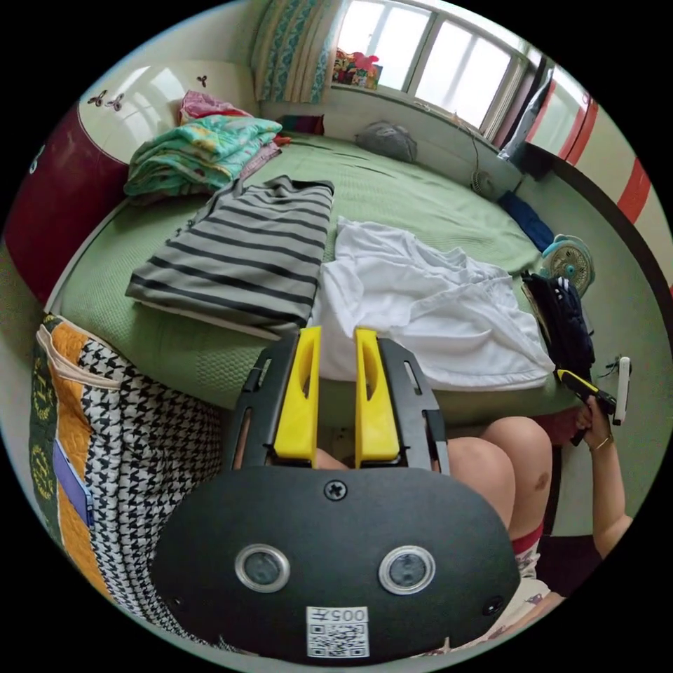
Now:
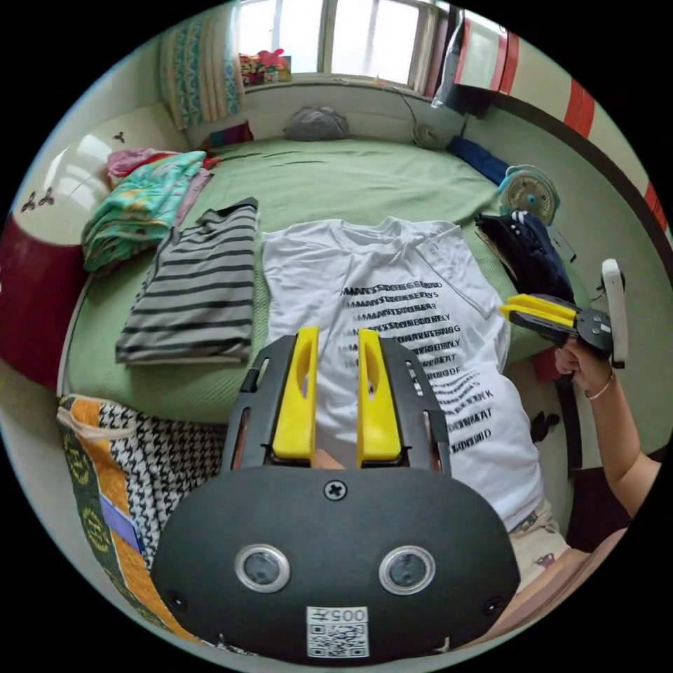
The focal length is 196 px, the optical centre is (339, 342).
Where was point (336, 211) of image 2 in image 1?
[407, 225]
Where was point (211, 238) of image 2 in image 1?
[281, 203]
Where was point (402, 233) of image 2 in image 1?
[467, 267]
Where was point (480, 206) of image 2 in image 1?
[526, 264]
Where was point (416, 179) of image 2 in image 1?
[473, 221]
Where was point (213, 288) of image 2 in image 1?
[276, 251]
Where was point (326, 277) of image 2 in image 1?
[392, 284]
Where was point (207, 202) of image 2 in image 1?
[275, 172]
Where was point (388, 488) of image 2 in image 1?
on the gripper
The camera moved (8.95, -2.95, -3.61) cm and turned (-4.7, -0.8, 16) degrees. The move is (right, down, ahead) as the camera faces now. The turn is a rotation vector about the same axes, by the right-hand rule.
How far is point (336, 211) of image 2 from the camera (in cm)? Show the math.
In image 1: (407, 225)
Lens distortion: too large to triangulate
Estimated depth ~ 41.7 cm
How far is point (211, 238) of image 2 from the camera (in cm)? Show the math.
In image 1: (281, 203)
Lens distortion: too large to triangulate
Estimated depth ~ 31.8 cm
